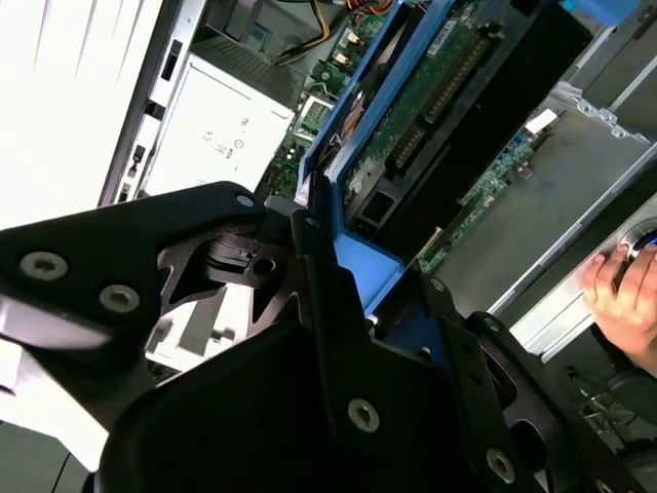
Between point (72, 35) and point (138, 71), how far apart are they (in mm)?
219

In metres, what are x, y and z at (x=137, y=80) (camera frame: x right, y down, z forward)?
(-0.125, -0.108, 0.265)

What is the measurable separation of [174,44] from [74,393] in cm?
25.2

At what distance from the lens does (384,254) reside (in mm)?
128

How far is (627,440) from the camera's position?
170.5 cm

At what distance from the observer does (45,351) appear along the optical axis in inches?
2.51

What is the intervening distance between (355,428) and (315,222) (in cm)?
6.4

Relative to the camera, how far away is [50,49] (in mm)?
410

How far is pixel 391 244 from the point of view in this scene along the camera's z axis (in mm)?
133

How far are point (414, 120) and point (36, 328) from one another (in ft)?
0.338

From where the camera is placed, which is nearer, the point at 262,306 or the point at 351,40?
the point at 262,306

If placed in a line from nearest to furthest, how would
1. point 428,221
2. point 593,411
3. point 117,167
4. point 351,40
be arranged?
point 428,221, point 117,167, point 351,40, point 593,411

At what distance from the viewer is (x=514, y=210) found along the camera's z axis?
17.09 inches

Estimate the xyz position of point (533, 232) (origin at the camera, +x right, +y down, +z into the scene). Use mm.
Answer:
(198, -11, 388)

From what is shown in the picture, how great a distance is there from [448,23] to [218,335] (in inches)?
21.57

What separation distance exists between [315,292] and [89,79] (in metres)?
0.457

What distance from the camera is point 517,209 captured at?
43.0cm

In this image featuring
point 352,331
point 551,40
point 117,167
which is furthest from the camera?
point 117,167

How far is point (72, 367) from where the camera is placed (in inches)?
2.53

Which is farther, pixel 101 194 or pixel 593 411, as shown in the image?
pixel 593 411

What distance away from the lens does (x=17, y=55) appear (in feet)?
1.354

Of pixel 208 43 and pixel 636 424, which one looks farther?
pixel 636 424

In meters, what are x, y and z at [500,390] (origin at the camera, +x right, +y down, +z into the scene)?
(0.048, 0.040, 0.111)
